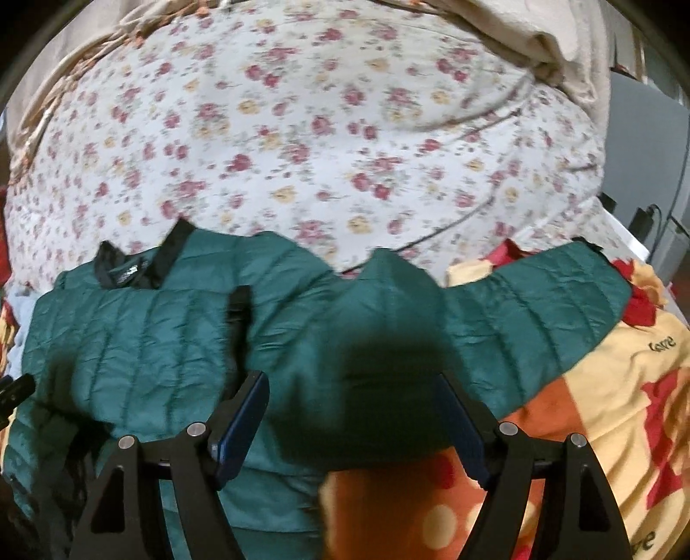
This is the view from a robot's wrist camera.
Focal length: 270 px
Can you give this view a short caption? A dark green quilted jacket lies in front of a floral fabric, with two black grippers reaching in from below.
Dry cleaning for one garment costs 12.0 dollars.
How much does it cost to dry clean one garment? It costs 12.0 dollars per garment.
Is the jacket at (x=130, y=328) located more distant from the camera compared to pixel (x=405, y=441)? Yep.
What's the range from the camera to pixel (x=512, y=104) (centimeters)? A rough figure will do. 27 centimetres.
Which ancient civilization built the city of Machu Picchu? Machu Picchu was built by the Inca.
Looking at this photo, what's the depth of pixel (x=231, y=119) (centimeters)? A rough figure will do. 26 centimetres.
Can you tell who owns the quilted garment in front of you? No, the photo can't show that.
What's the depth to pixel (x=330, y=204) (centimeters)? A rough figure will do. 30 centimetres.
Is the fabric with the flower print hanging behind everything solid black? No, it is a pale fabric with red, pink and yellow flowers.
